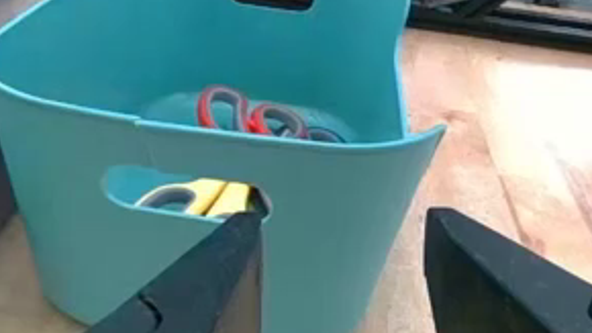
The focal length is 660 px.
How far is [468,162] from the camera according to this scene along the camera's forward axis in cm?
47.4

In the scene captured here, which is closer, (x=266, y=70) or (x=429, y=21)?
(x=266, y=70)

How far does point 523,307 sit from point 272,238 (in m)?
0.17

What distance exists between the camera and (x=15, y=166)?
0.806 ft

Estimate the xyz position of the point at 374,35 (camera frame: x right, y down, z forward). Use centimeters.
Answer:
(5.4, -9.0, 45.0)

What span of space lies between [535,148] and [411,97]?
10.9 cm

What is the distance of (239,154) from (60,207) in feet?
0.25

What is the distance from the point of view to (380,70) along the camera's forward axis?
0.44 m

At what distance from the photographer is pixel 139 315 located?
0.07 m

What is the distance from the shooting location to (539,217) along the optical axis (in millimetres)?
421

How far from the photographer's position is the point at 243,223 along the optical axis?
0.327 ft

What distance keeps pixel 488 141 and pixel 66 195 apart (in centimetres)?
35.1

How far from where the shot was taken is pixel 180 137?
21.6 cm

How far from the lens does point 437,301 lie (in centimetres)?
10.1

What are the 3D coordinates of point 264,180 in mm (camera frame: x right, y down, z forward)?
(-11, 4, 224)

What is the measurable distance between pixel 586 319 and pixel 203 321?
0.128 feet

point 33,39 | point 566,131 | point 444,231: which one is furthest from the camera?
point 566,131

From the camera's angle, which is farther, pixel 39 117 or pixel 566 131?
pixel 566 131

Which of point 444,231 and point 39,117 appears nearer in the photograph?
point 444,231

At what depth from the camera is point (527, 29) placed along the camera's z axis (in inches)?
28.18

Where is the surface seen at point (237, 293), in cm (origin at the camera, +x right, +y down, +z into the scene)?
(-0.7, 1.5, 7.9)

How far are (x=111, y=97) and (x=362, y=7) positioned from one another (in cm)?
18.1

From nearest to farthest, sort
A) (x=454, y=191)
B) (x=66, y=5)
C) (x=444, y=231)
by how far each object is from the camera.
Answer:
(x=444, y=231)
(x=66, y=5)
(x=454, y=191)
